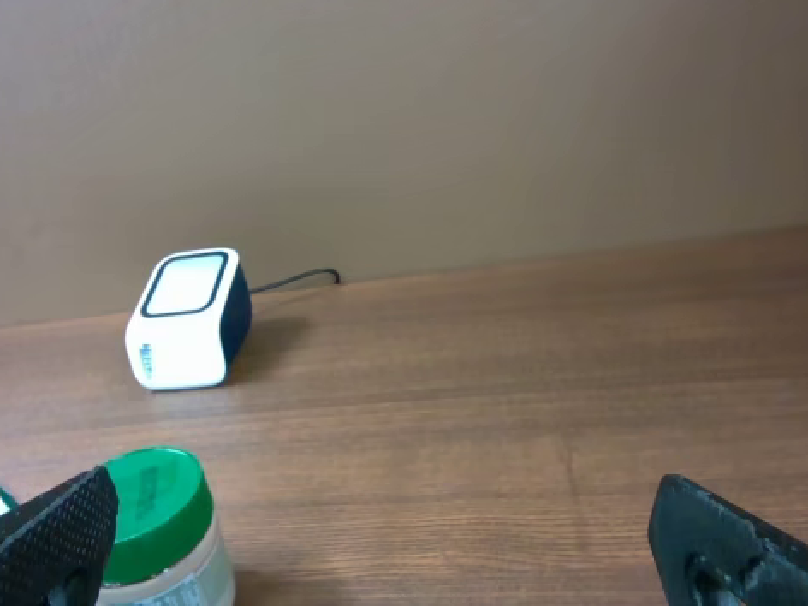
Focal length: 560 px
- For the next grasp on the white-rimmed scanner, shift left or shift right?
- left
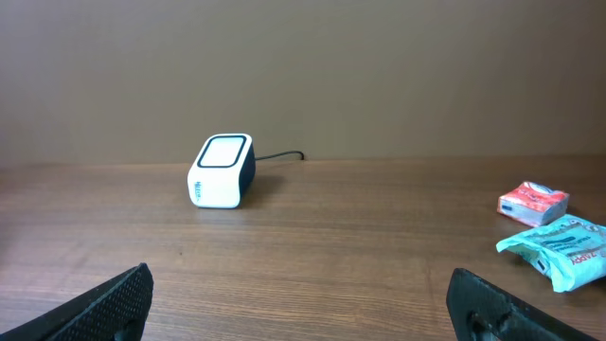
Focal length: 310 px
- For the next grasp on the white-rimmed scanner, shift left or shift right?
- left
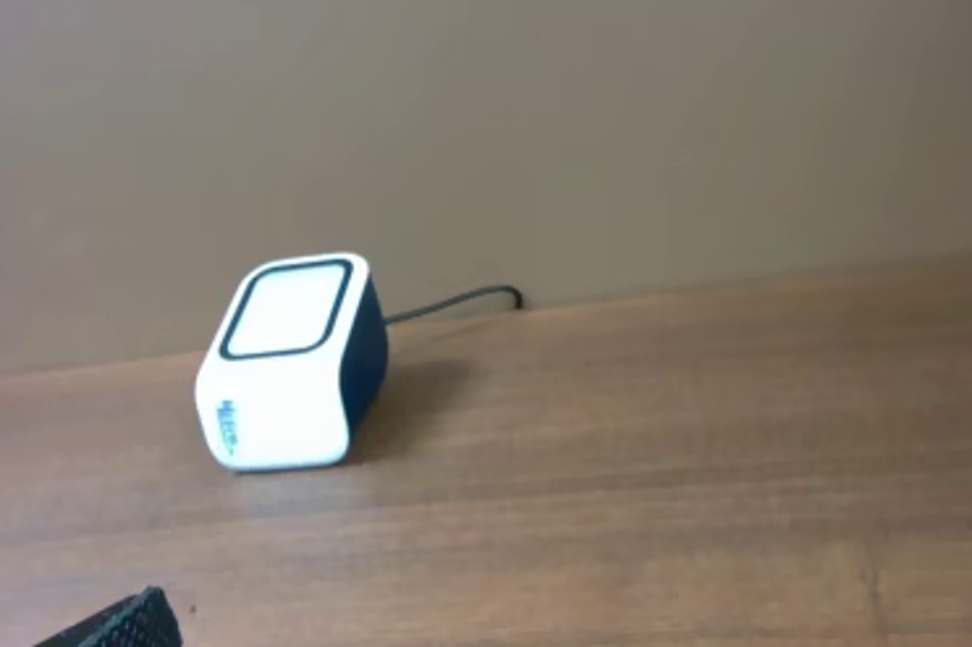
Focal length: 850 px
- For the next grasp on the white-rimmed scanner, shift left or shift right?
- left
